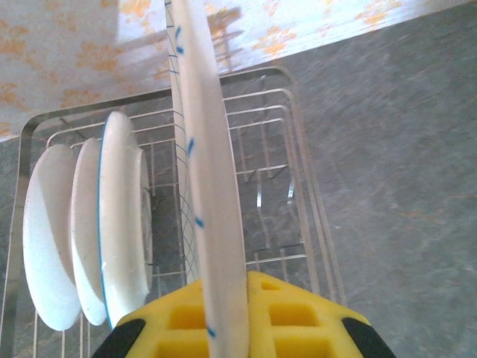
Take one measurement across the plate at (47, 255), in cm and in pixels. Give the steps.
Real size ≈ 15.3 cm
Edges: (48, 148), (53, 328)
Apparent size = sqrt((53 - 48)^2 + (328 - 148)^2) = 180 px
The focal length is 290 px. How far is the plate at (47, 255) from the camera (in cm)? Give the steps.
Distance = focal length * real size / apparent size = 290 * 15.3 / 180 = 24.6 cm
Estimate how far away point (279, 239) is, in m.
0.36
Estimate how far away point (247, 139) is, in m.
0.40
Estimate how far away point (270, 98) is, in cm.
41.0
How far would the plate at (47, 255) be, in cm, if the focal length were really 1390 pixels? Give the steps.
Distance = focal length * real size / apparent size = 1390 * 15.3 / 180 = 118.2 cm
